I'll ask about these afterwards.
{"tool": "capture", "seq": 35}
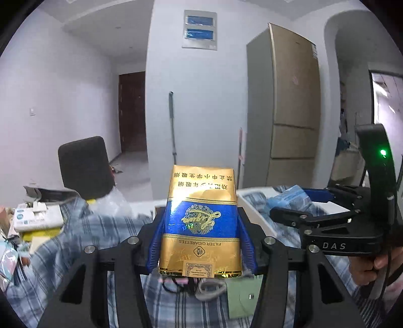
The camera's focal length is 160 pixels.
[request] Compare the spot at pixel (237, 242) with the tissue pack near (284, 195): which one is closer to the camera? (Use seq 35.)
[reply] Closer: the spot at pixel (237, 242)
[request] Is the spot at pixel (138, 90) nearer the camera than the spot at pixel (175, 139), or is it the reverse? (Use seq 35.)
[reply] It looks like the spot at pixel (175, 139) is nearer.
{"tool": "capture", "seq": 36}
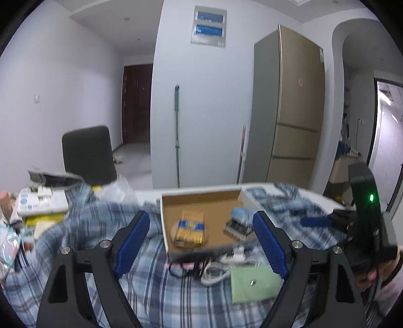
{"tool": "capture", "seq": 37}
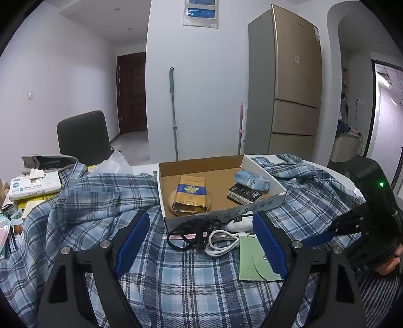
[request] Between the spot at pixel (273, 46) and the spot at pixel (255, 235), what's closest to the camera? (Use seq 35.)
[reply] Closer: the spot at pixel (255, 235)
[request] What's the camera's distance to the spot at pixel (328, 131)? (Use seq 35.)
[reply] About 44.8in from the camera.
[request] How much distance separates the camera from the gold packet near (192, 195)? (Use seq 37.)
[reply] I'd estimate 10.5in.
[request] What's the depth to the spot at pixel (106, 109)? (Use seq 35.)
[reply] Its depth is about 105.9in.
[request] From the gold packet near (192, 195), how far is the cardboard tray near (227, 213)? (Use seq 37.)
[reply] Around 2.6in.
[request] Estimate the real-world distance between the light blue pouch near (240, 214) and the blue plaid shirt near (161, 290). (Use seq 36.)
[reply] About 9.0in, straight-line.
